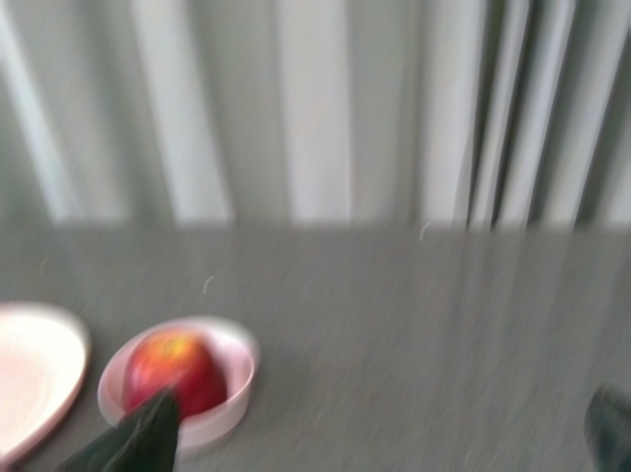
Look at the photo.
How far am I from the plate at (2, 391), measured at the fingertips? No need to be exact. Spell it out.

forty-five centimetres

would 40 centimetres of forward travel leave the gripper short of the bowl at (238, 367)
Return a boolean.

false

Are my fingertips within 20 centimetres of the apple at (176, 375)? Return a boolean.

false

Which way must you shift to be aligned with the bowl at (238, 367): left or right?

left

